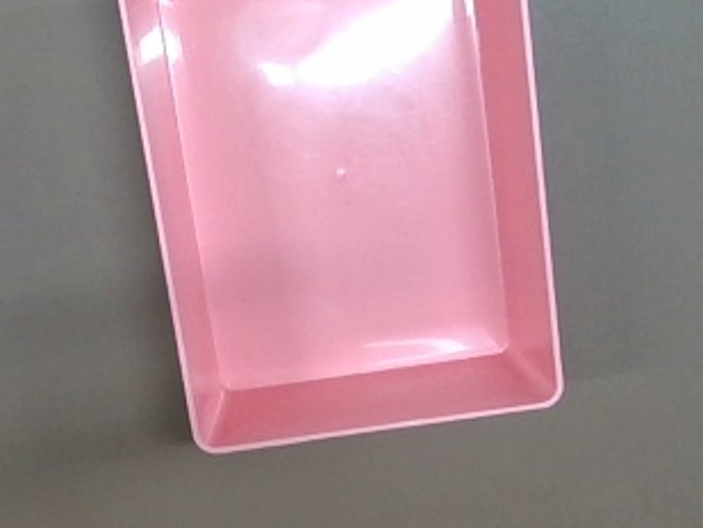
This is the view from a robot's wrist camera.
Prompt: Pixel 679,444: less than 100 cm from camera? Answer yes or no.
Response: yes

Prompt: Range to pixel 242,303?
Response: 65.2 cm

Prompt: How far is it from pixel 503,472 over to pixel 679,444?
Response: 13.6 cm

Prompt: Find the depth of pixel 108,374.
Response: 65.4 cm

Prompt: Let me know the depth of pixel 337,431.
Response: 57.5 cm

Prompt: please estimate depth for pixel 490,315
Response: 66.3 cm

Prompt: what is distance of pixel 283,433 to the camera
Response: 58.2 cm

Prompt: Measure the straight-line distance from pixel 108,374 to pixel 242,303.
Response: 11.6 cm

